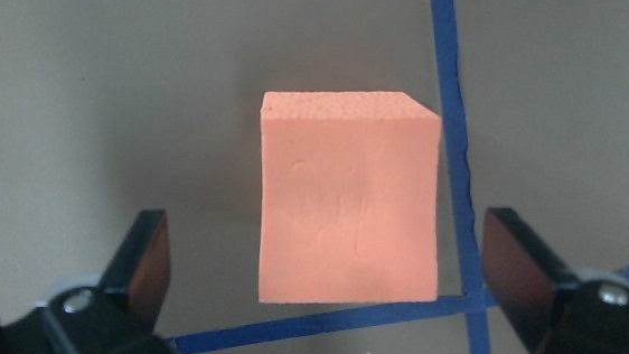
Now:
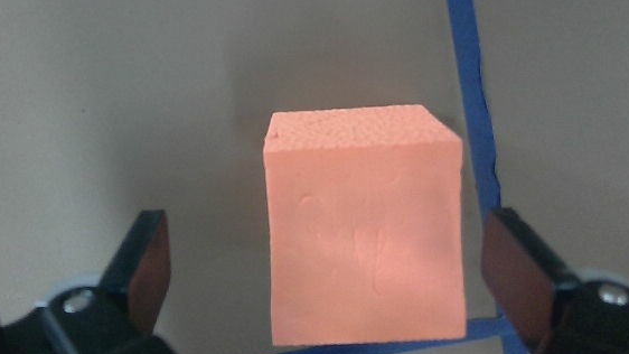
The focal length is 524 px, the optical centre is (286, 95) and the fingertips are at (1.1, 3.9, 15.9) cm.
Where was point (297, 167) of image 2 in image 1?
[291, 135]
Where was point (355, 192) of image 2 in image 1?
[342, 160]
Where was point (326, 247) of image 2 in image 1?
[313, 210]
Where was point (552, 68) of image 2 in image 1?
[522, 67]
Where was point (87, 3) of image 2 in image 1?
out of view
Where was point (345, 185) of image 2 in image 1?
[334, 154]
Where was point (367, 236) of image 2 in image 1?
[351, 203]
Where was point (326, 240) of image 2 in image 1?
[314, 204]
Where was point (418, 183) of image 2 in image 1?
[399, 155]
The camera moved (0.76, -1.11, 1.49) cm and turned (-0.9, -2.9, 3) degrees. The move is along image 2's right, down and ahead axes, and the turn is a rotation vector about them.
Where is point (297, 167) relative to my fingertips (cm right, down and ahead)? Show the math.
Same point in image 1: (291, 135)
Lens distortion: small
Corrected for the turn = (291, 135) rotated by (0.9, 2.9, -3) degrees = (319, 126)
Disparity in y = 126 − 167 = -41 px
Pixels from centre = 126 − 95 = 31 px
Depth = (focal length × move down − pixels from centre × move ahead) / disparity = (524 × (-1.11) − 31 × 1.49) / (-41) = (-581.64 − 46.19) / (-41) = -627.83 / (-41) = 15.3 cm
Right of the camera = (x − centre x) × depth / focal length = (297 − 286) × 15.3 / 524 = 0.3 cm
Down from the camera = (y − centre y) × depth / focal length = (167 − 95) × 15.3 / 524 = 2.1 cm
Offset = (right, down, depth) − fingertips = (0.3, 2.1, 15.3) − (1.1, 3.9, 15.9) = (-0.8, -1.8, -0.6) cm
Between the fingers? no
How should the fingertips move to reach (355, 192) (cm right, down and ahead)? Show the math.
Same point in image 1: (342, 160)
Lens distortion: small
Corrected for the turn = (342, 160) rotated by (0.9, 2.9, -3) degrees = (372, 148)
Disparity in y = 148 − 192 = -44 px
Pixels from centre = 148 − 95 = 53 px
Depth = (focal length × move down − pixels from centre × move ahead) / disparity = (524 × (-1.11) − 53 × 1.49) / (-44) = (-581.64 − 78.97) / (-44) = -660.61 / (-44) = 15.0 cm
Right of the camera = (x − centre x) × depth / focal length = (355 − 286) × 15.0 / 524 = 2.0 cm
Down from the camera = (y − centre y) × depth / focal length = (192 − 95) × 15.0 / 524 = 2.8 cm
Offset = (right, down, depth) − fingertips = (2.0, 2.8, 15.0) − (1.1, 3.9, 15.9) = (0.9, -1.1, -0.9) cm
Between the fingers? maybe
